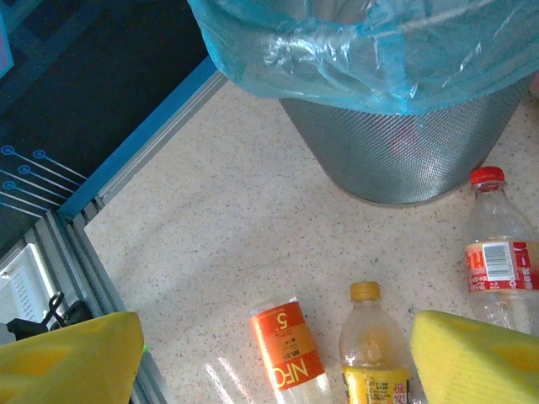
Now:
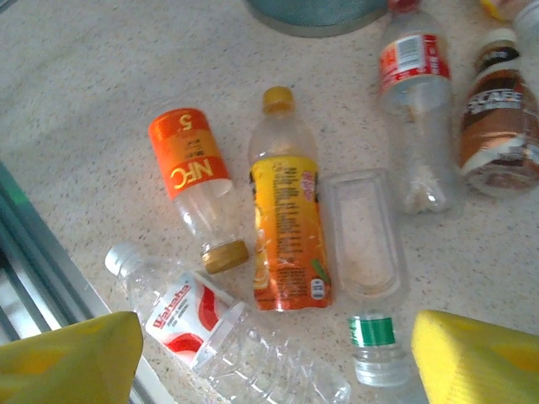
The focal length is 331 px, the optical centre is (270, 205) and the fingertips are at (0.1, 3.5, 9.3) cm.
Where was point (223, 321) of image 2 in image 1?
out of view
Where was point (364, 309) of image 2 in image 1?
out of view
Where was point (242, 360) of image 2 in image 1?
out of view
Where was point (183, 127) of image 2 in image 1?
[280, 326]
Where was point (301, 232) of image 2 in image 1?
out of view
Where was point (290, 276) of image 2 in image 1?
out of view
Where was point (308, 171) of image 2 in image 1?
[400, 383]
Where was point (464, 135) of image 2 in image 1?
out of view
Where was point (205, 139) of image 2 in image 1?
[300, 334]
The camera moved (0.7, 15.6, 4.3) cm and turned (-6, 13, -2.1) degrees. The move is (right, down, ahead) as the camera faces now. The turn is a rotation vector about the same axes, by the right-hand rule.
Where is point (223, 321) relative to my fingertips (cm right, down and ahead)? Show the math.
In image 1: out of view, so can't triangulate
Depth ≈ 24.5 cm
Right of the camera = (x - centre x) · depth / focal length = (223 - 270) · 24.5 / 331 = -3.5 cm
Down from the camera = (y - centre y) · depth / focal length = (321 - 205) · 24.5 / 331 = 8.6 cm
Offset = (right, down, depth) - fingertips = (-3.5, 8.6, 24.5) - (0.1, 3.5, 9.3) = (-3.6, 5.1, 15.2) cm
Would closing now pinch that exact spot? no
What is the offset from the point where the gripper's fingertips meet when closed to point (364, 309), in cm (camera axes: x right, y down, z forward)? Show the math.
In image 1: out of view, so can't triangulate
Depth ≈ 24.7 cm
Right of the camera = (x - centre x) · depth / focal length = (364 - 270) · 24.7 / 331 = 7.0 cm
Down from the camera = (y - centre y) · depth / focal length = (309 - 205) · 24.7 / 331 = 7.8 cm
Offset = (right, down, depth) - fingertips = (7.0, 7.8, 24.7) - (0.1, 3.5, 9.3) = (6.9, 4.3, 15.4) cm
Would closing now pinch that exact spot? no
